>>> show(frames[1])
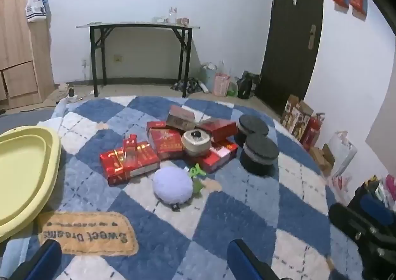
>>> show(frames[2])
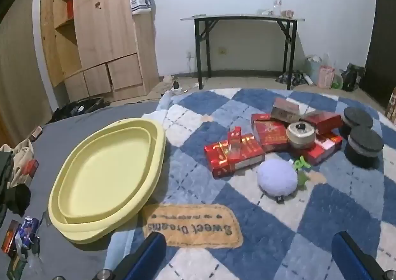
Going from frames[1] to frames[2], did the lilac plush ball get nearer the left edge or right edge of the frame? right edge
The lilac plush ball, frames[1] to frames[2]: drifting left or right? right
